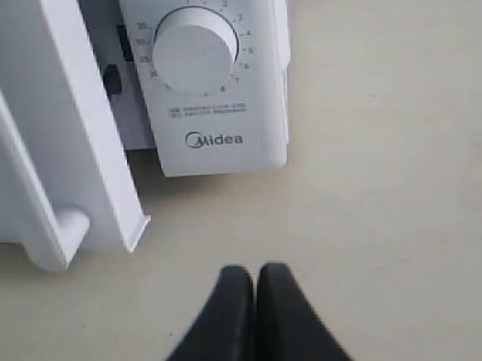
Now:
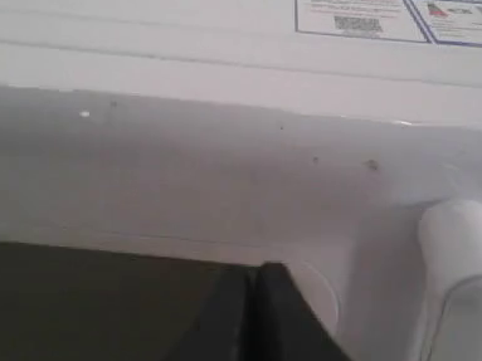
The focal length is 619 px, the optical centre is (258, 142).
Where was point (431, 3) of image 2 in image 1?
out of view
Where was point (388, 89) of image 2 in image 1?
out of view
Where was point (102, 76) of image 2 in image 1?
out of view
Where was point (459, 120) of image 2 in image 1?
out of view
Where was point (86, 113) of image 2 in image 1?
out of view
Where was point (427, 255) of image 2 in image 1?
out of view
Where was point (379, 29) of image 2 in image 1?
out of view
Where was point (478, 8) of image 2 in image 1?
out of view
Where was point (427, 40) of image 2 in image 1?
out of view
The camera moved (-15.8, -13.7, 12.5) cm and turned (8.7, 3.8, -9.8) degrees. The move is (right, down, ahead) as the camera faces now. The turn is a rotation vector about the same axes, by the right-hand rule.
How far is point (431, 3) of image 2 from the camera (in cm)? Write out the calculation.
Same point in image 1: out of view, so can't triangulate
Estimated depth ~ 25.3 cm
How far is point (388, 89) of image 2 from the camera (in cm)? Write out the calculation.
Same point in image 1: out of view, so can't triangulate
Estimated depth ~ 16.9 cm
